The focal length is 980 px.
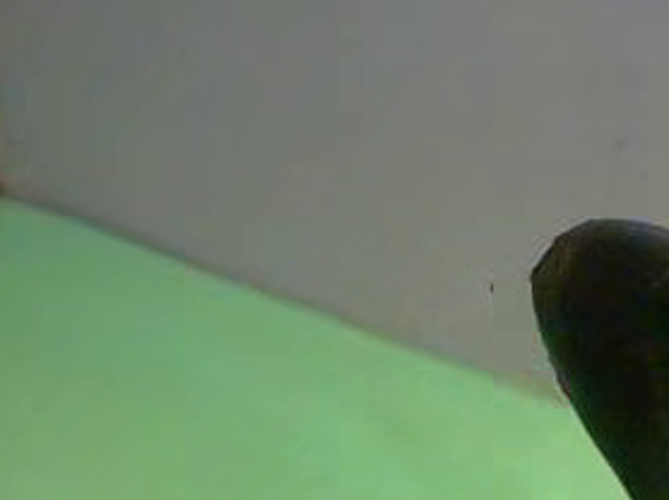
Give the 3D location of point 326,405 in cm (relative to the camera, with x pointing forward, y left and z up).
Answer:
(44.2, 0.5, -6.9)

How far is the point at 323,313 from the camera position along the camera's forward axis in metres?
0.53

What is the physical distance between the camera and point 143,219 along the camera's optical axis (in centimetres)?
56.7

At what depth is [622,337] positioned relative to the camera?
9.3cm

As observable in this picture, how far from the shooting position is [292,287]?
53.1 cm

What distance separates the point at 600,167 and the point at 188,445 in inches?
8.10

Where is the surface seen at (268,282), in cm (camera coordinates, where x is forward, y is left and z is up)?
(53.7, 3.7, -1.8)

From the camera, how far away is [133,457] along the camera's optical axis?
0.41 m

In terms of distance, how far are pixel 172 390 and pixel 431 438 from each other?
0.11 metres

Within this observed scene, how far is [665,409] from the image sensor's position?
8.8 centimetres

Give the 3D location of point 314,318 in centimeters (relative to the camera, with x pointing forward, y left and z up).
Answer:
(48.5, 1.1, -3.4)

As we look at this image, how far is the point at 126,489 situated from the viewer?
0.39 metres

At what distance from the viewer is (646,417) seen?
0.09 meters

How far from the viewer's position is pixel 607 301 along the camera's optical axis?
3.77 inches

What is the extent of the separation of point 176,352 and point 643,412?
0.38 m
